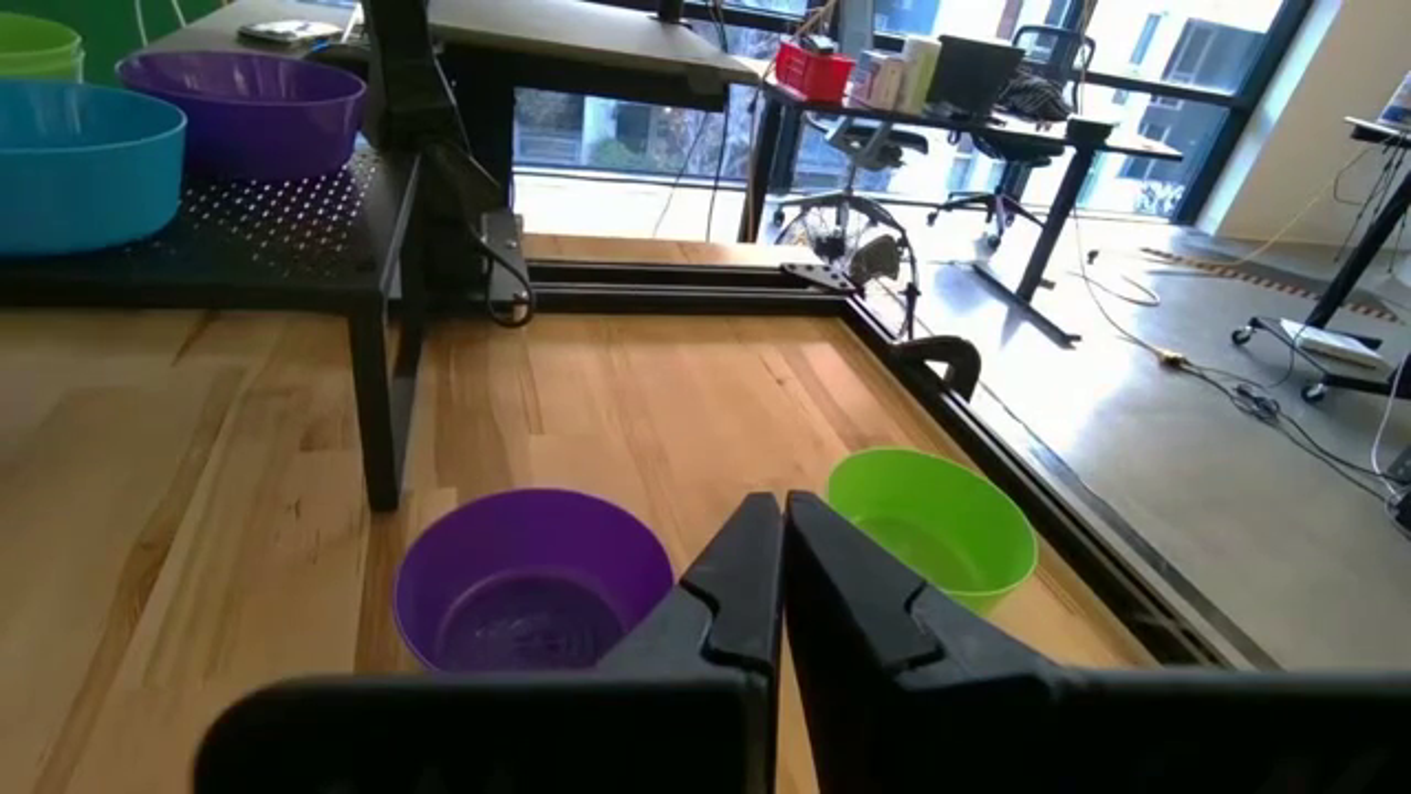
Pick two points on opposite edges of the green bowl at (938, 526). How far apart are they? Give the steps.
True span ≈ 11.7 cm
Opposite edges: (852, 454), (1026, 579)
Span in the image = √((1026 − 852)² + (579 − 454)²) = 214 px
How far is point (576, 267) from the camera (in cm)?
66.2
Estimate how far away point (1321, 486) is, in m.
2.358
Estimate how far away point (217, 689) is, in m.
0.289
